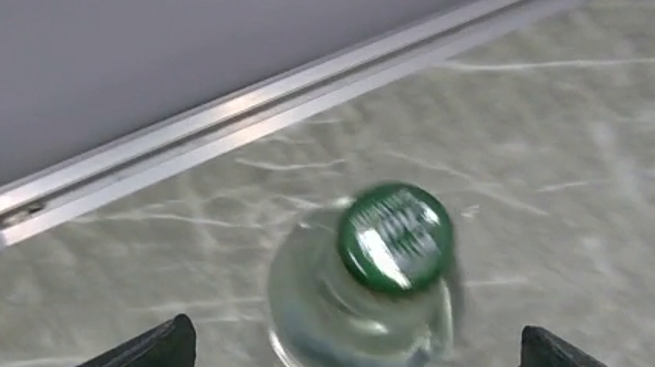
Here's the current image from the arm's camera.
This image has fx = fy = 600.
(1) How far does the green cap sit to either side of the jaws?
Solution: 0.010 meters to the right.
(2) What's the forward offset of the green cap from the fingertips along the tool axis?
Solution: About 0.006 meters.
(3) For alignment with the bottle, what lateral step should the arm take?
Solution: 0.003 meters to the right.
